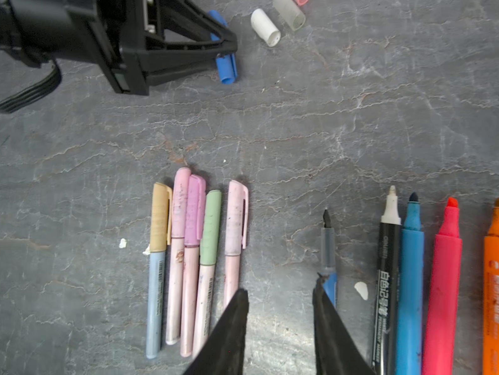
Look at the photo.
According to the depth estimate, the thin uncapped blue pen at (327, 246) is 167 millimeters from the camera.
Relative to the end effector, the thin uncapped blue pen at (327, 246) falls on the right.
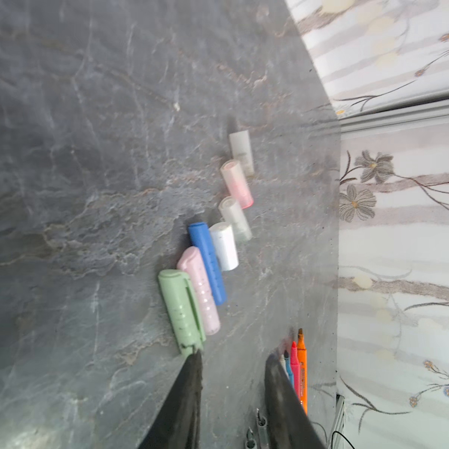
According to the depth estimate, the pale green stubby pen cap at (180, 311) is 141 millimeters from the camera.
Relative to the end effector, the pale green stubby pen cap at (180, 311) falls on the left.
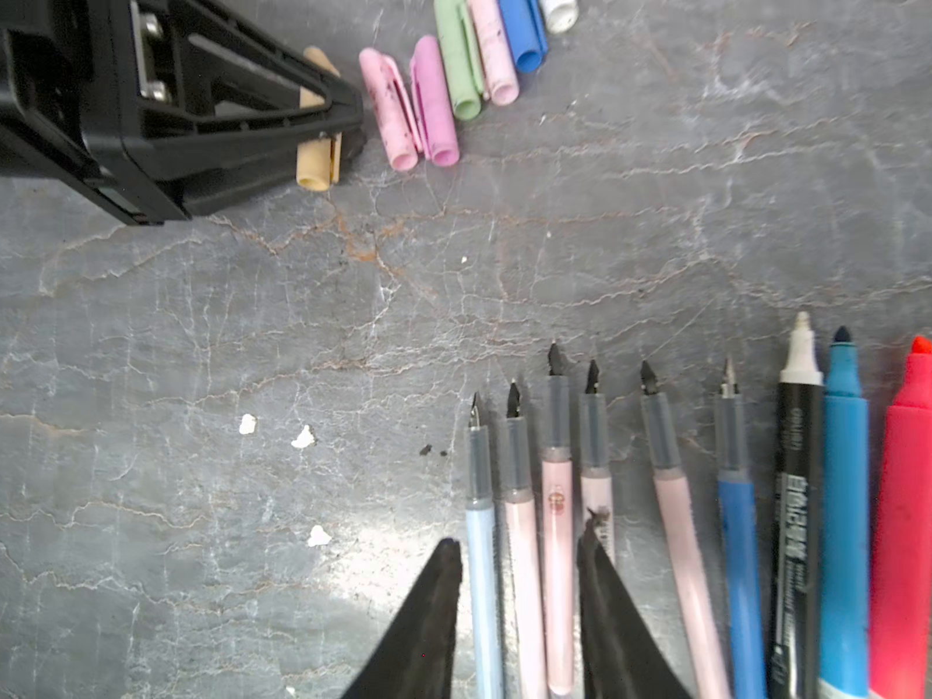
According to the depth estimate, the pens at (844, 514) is 139 millimeters from the camera.
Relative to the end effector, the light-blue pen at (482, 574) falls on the left.
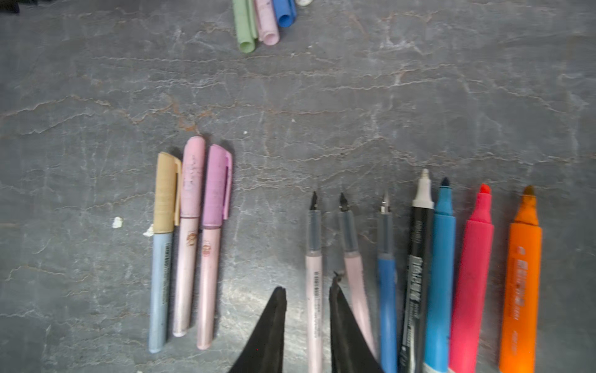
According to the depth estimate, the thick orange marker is 137 millimeters from the camera.
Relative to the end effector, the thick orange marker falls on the right.
